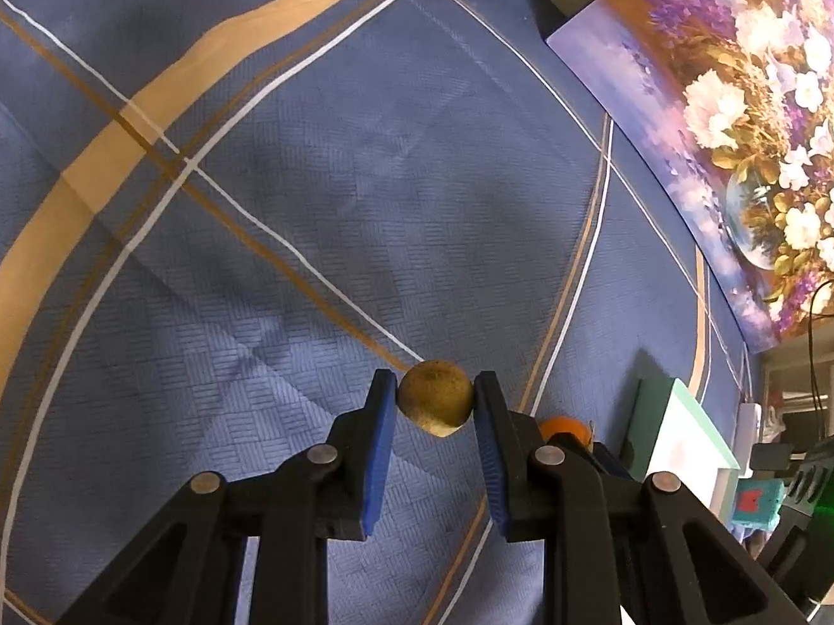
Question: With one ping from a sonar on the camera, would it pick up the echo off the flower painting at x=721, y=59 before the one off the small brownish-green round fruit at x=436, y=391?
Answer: no

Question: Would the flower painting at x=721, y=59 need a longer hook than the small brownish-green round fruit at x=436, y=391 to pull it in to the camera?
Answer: yes

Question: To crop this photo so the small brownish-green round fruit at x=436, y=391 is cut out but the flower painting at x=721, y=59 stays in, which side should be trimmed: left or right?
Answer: left

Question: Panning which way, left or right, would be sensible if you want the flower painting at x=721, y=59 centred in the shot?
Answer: right

